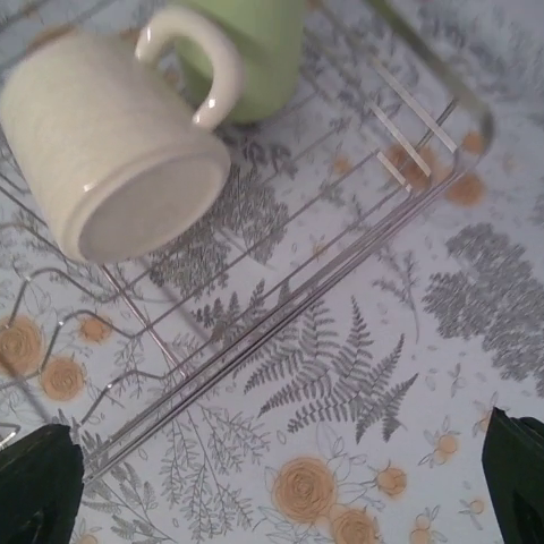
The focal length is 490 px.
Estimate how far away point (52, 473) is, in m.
0.087
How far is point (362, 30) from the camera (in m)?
0.382
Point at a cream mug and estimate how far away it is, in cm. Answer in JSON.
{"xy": [121, 155], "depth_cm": 21.6}
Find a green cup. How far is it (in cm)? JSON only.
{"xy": [261, 23], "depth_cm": 25.3}
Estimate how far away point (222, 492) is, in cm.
31.0
